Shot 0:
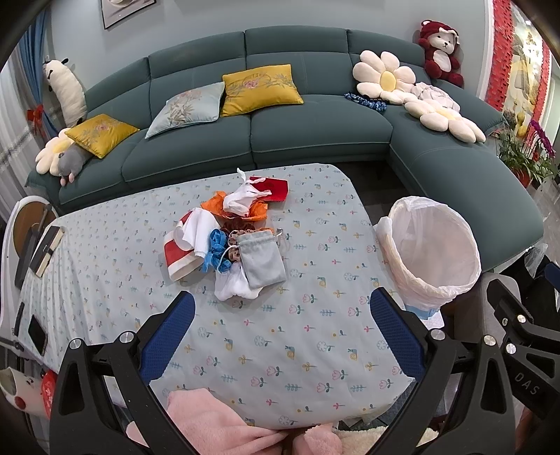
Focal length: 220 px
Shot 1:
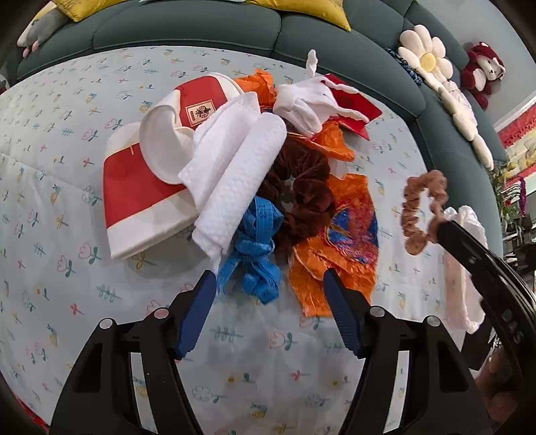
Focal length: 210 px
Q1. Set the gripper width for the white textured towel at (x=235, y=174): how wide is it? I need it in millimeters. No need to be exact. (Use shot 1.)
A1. around 23mm

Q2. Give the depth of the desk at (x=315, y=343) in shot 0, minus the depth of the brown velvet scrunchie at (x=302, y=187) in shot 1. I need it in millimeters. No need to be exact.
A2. 147mm

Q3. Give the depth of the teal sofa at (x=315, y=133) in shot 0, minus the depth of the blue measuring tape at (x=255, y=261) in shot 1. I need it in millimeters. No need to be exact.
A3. 742mm

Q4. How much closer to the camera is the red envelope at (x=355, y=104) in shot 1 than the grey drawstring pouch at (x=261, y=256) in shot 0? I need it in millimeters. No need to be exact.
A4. 141mm

